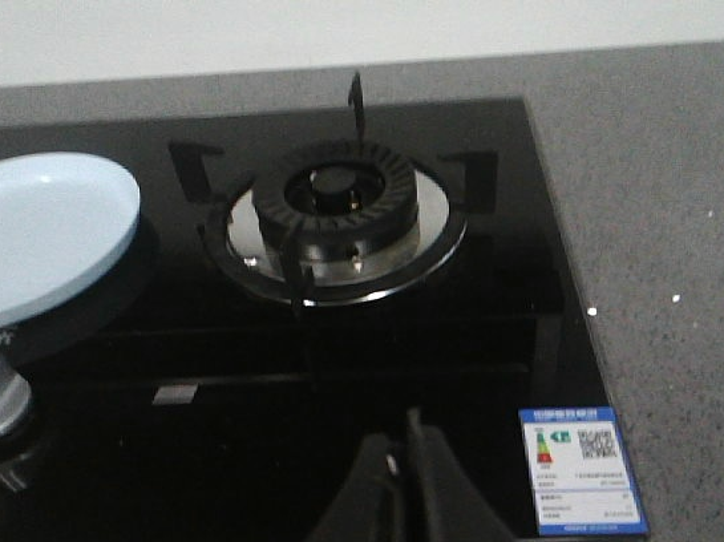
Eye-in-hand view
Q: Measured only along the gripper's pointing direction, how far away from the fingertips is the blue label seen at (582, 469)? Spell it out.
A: Sixteen centimetres.
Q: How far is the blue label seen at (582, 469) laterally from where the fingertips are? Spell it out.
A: Right eight centimetres.
